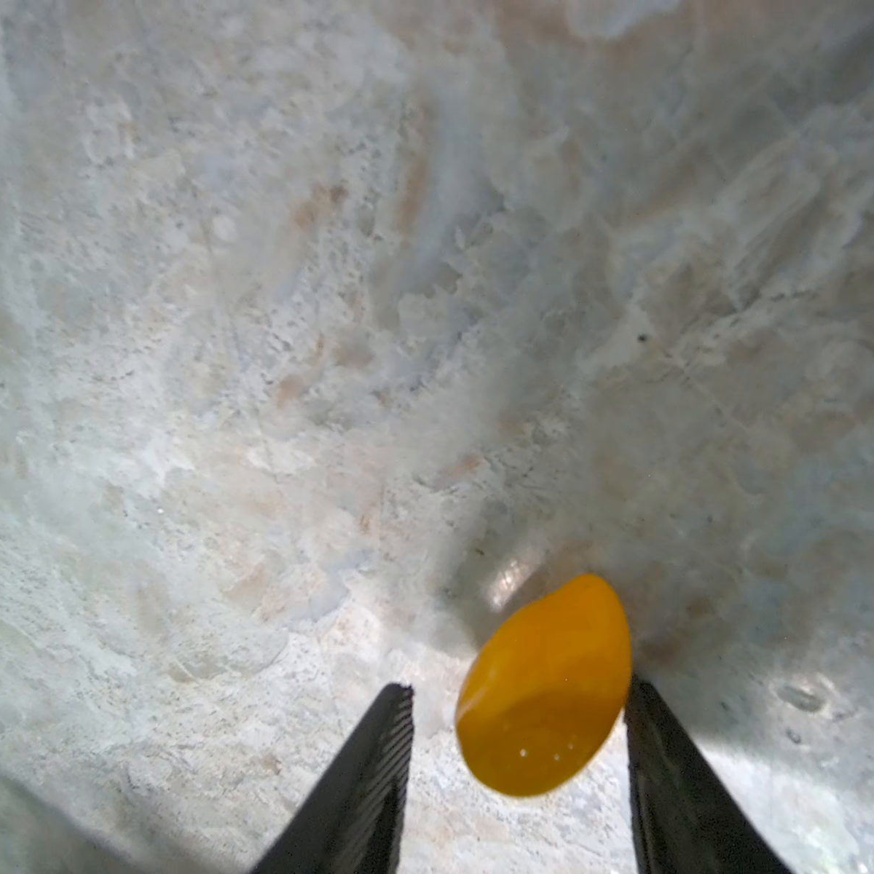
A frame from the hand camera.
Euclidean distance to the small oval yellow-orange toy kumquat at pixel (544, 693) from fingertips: 0.7 inches
